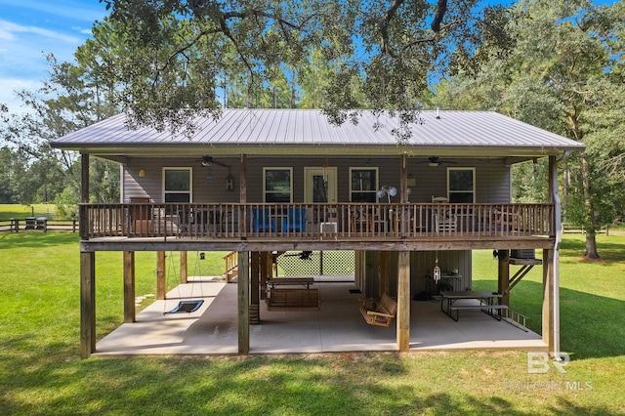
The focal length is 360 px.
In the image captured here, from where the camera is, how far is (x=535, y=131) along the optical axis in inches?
428

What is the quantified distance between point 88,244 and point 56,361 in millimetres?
2856

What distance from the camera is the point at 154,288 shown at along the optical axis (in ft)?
52.4

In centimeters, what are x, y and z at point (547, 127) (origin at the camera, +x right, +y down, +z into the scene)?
(1376, -472, 2111)

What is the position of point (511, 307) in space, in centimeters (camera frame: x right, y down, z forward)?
(728, 363, 1320)

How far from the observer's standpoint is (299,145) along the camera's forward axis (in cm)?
854

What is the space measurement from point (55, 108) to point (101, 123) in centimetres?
3258

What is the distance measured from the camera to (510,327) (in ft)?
35.2

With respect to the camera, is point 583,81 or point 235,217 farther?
point 583,81

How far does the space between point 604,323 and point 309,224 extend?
9.71 metres

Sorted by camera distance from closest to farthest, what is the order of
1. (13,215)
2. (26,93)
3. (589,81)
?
(589,81) < (26,93) < (13,215)

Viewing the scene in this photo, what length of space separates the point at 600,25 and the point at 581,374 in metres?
22.2

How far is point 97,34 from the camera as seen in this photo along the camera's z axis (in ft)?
106

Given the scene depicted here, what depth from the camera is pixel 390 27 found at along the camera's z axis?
27.5 feet

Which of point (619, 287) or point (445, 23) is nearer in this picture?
point (445, 23)

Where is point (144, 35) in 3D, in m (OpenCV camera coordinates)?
(-3.11, -3.18, 6.65)

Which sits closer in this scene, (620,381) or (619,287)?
(620,381)

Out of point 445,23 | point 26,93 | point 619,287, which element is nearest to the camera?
point 445,23

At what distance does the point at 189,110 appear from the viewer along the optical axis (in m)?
8.44

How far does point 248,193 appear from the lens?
12055 mm

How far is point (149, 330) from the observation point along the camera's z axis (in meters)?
10.5

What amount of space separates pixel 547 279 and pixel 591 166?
1705 cm

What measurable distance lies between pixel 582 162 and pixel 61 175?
48.4 m
